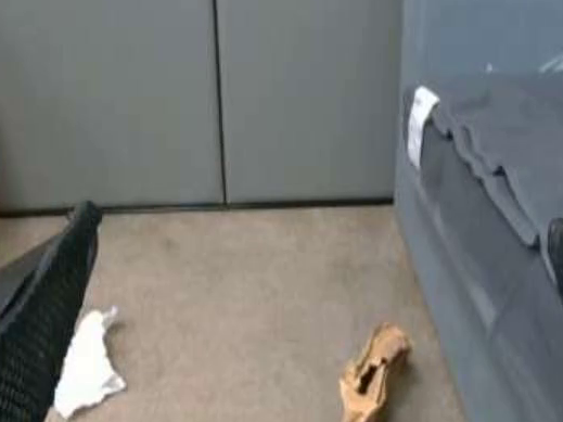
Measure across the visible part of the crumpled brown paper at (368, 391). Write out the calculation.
Physical size ≈ 6.3 cm
Edge pixels: (340, 381), (386, 399)
Apparent size = √((386 - 340)² + (399 - 381)²) = 49 px
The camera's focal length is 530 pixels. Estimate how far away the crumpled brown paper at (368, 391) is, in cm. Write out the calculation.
Depth = focal length × physical size / apparent size = 530 × 6.3 / 49 = 68.1 cm
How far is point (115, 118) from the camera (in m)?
1.167
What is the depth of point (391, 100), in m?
1.149
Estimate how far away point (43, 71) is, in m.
1.129
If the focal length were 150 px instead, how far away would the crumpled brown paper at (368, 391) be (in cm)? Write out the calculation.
Depth = focal length × physical size / apparent size = 150 × 6.3 / 49 = 19.3 cm
